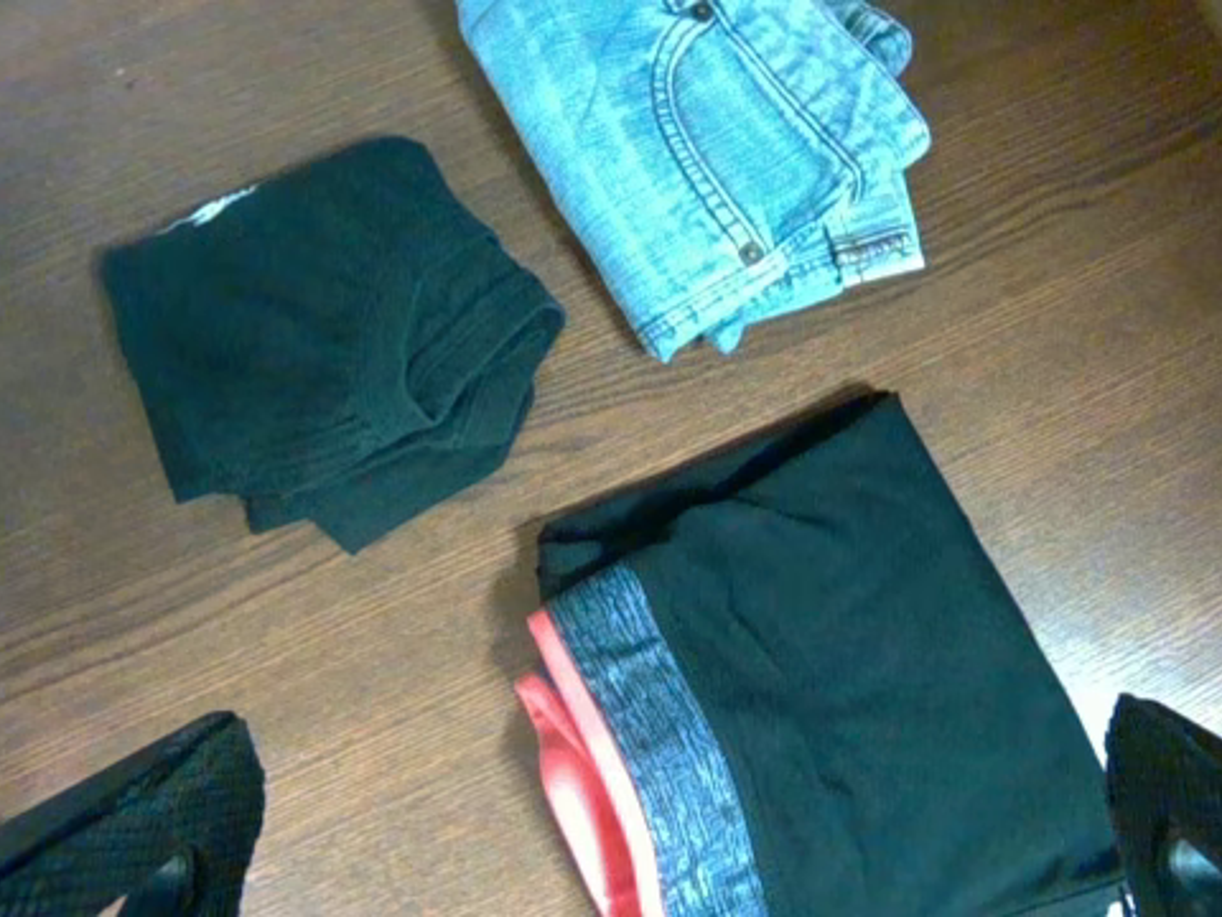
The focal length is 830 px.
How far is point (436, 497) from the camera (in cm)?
35.1
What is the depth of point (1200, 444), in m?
0.376
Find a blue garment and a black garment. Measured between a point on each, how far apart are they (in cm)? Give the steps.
Blue garment: at (721, 126), depth ≈ 35.3 cm
Black garment: at (337, 322), depth ≈ 33.6 cm
Gap across the image ≈ 18.0 cm
Depth gap = 35.3 - 33.6 = 1.7 cm
Total distance = √(gap across the image² + depth gap²) = √(18.0² + 1.7²) = 18.1 cm
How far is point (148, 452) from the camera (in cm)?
35.7
